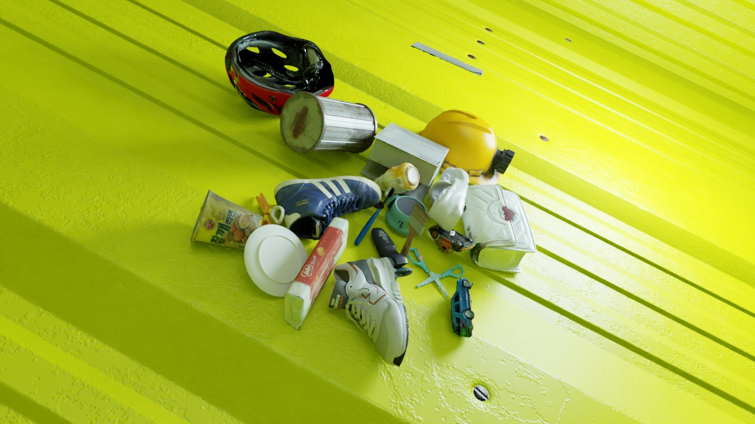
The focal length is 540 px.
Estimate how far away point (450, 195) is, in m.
1.198
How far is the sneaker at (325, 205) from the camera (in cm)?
109.7
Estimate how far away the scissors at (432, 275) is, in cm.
112.8
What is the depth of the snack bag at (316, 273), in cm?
98.5
